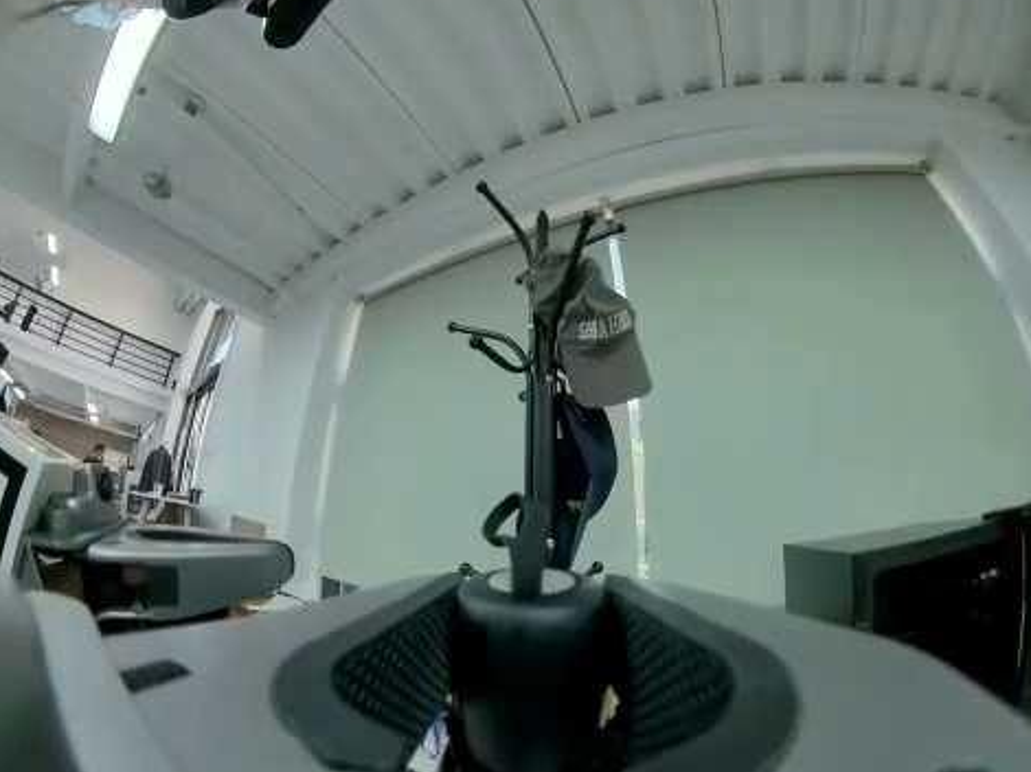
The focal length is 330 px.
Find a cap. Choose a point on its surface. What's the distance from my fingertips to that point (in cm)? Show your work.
Where the fingertips would meet: pixel (522, 577), depth ~ 10.7 cm
Cap: pixel (604, 360), depth ~ 45.6 cm
Ahead = object depth - fingertip depth = 45.6 - 10.7 = 34.9 cm
Right of the fingertips ~ 9.3 cm
Down from the fingertips ~ -13.7 cm
Straight-line distance = sqrt(ahead**2 + right**2 + down**2) = sqrt(34.9**2 + 9.3**2 + (-13.7)**2) = 38.6 cm
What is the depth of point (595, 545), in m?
1.098
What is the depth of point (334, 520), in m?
1.625
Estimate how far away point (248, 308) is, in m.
2.122
